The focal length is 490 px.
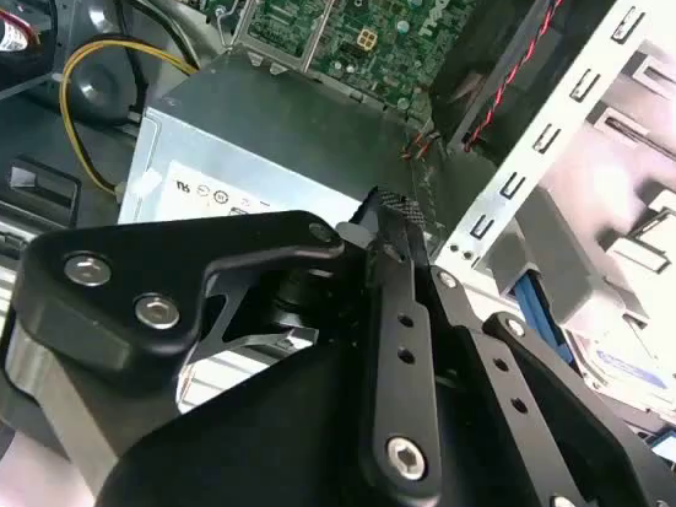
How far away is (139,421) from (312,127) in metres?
0.213

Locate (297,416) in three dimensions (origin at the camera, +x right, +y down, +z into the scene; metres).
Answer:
(-0.006, 0.025, 0.075)

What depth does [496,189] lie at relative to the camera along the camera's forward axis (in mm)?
193

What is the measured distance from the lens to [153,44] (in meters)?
0.329

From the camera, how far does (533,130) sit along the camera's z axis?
7.00 inches

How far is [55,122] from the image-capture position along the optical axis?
33.4 cm

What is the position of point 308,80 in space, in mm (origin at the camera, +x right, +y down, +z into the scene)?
(-19, -115, 322)

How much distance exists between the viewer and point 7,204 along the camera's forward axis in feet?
0.756

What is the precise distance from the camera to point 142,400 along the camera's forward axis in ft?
0.242

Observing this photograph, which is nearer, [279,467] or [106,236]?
[279,467]

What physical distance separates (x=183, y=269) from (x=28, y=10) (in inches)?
11.79

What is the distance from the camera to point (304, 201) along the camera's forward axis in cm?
21.9

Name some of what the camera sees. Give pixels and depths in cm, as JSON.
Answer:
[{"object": "disk", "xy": [623, 361], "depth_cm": 31.6}]

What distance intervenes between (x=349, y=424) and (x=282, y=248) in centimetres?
4.3

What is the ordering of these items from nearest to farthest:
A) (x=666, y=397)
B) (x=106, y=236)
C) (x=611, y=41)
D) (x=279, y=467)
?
(x=279, y=467) < (x=106, y=236) < (x=611, y=41) < (x=666, y=397)

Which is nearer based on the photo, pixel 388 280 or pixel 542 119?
pixel 388 280

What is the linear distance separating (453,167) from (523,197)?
0.055 m

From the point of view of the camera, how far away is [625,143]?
321 mm
